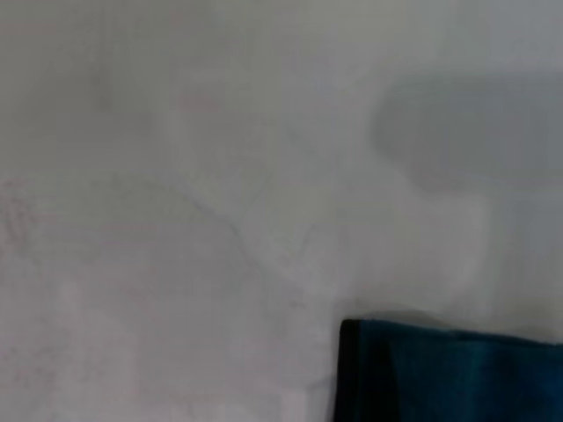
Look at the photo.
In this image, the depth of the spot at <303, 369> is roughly 8 inches.
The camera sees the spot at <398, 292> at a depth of 9 inches.
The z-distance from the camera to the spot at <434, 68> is 9 inches.
